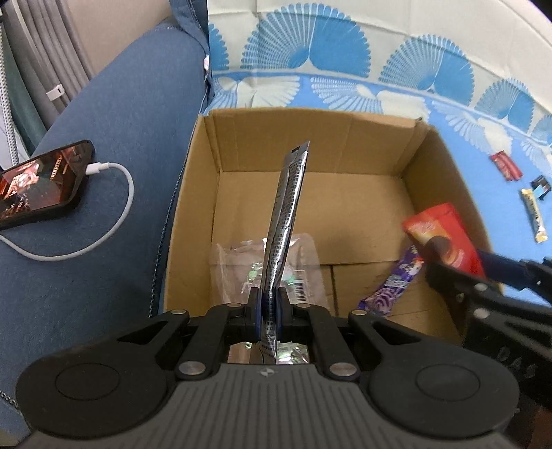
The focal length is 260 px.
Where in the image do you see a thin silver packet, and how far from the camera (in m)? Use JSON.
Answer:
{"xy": [286, 221], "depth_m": 0.134}

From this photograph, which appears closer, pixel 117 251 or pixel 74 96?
pixel 117 251

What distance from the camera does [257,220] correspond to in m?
0.30

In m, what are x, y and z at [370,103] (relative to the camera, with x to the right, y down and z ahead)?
(0.212, -0.268, 0.463)

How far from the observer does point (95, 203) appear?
182 mm

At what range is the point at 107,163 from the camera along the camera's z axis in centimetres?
17.8

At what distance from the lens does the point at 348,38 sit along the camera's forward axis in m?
0.40

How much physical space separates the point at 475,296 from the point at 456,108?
62.4 cm

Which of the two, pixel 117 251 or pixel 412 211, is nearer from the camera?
pixel 117 251

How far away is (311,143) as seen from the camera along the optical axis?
11.73 inches

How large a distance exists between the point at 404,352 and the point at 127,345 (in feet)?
0.27

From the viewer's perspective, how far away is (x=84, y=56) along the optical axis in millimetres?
525

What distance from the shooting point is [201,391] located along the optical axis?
0.162 ft

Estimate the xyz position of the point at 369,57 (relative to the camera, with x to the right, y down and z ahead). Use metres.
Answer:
(0.212, -0.367, 0.423)

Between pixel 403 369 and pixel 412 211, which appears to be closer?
pixel 403 369

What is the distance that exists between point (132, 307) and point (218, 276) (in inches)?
3.74

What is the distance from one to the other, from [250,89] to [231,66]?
0.07 meters

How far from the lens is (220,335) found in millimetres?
76
